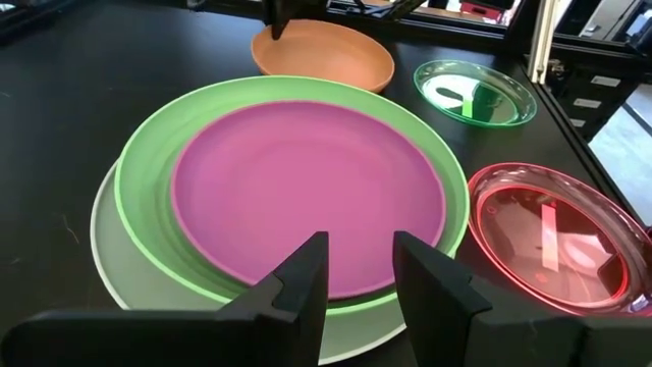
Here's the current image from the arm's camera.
I'd like to know which is nearer the camera: pixel column 111, row 264 or pixel column 577, row 136.

pixel column 111, row 264

Pixel column 508, row 184 — depth? Roughly is fine.

approximately 32 cm

Find the whitish plate. Give the pixel, then the depth in centimetres.

column 128, row 270, 21 cm

Point to the purple plate, then give the depth in centimetres.

column 305, row 184, 28 cm

